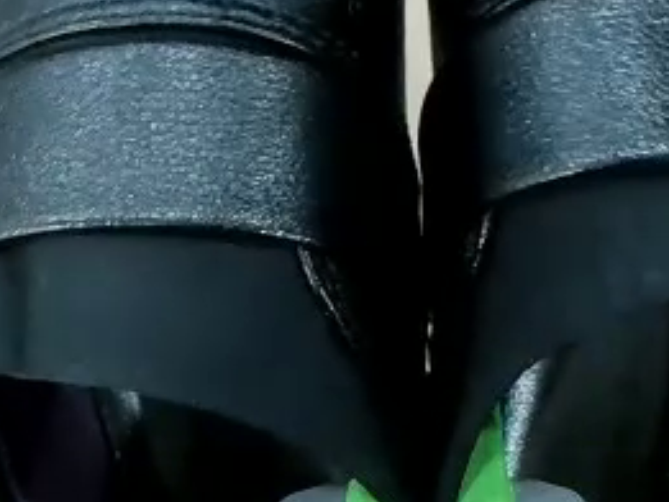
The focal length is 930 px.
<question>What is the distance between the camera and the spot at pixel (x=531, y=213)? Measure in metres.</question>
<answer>Estimated at 0.100 metres.</answer>
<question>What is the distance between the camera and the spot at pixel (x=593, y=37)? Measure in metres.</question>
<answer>Estimated at 0.100 metres.</answer>
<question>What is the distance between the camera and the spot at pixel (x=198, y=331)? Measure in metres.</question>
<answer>Estimated at 0.095 metres.</answer>
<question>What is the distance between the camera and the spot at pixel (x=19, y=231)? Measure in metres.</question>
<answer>Estimated at 0.099 metres.</answer>
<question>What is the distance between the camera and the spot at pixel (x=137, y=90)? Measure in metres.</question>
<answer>Estimated at 0.101 metres.</answer>
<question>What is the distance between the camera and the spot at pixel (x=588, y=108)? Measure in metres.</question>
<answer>Estimated at 0.098 metres.</answer>
